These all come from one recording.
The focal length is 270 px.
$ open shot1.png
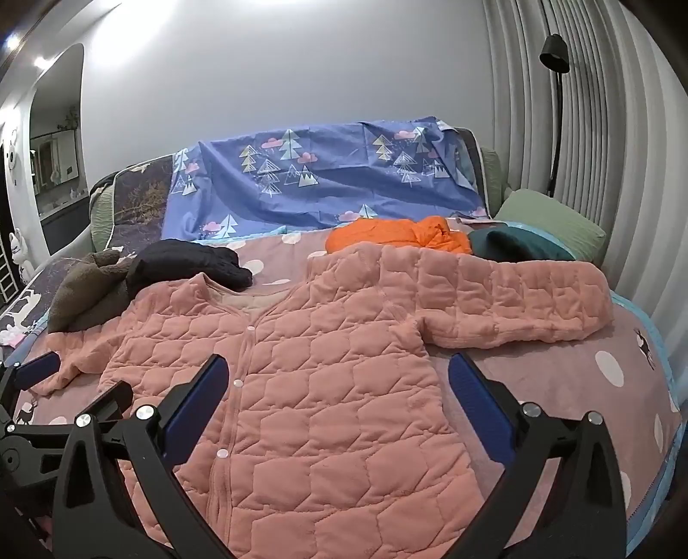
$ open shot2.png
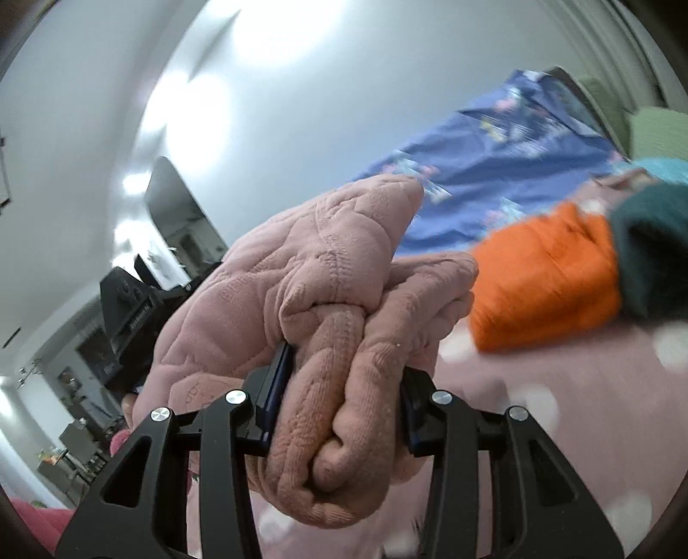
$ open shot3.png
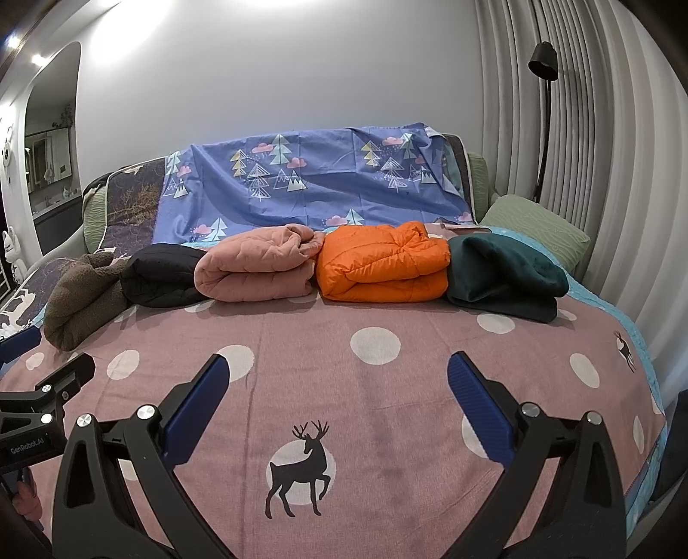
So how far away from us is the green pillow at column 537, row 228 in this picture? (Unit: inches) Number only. 30.9
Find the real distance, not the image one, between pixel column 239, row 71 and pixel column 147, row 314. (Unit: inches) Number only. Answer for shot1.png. 53.1
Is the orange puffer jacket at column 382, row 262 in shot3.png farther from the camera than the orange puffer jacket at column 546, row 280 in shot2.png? Yes.
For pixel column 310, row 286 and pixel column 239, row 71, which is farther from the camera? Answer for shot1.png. pixel column 239, row 71
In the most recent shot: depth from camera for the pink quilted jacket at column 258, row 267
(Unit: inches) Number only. 17.3
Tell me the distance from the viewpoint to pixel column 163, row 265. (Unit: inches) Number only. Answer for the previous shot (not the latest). 120.9
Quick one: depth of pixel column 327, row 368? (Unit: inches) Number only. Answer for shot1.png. 11.4
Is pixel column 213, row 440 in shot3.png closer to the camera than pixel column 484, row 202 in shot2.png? Yes.
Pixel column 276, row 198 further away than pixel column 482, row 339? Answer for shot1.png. Yes.
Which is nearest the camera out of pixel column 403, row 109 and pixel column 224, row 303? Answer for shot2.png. pixel column 224, row 303
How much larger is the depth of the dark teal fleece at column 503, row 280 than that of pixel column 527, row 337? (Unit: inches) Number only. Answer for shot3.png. 2.8
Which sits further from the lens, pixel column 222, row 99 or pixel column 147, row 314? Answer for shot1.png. pixel column 222, row 99
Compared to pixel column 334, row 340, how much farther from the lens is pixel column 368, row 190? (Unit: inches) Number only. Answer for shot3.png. 29.4
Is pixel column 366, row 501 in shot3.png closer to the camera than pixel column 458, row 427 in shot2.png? No.
